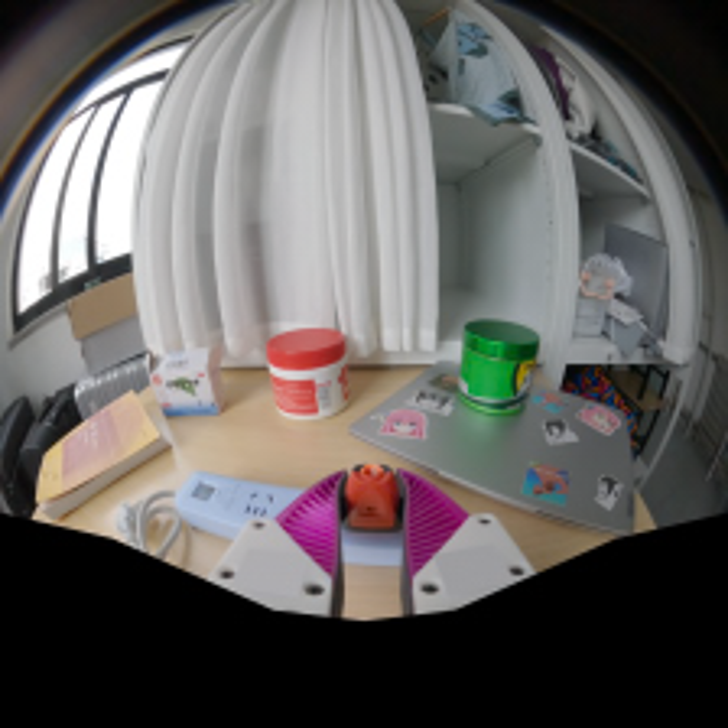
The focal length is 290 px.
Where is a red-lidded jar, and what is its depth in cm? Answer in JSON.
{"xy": [307, 368], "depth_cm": 30.2}
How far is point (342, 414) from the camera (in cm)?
34.1
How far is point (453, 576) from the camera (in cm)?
6.0
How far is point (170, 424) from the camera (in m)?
0.32
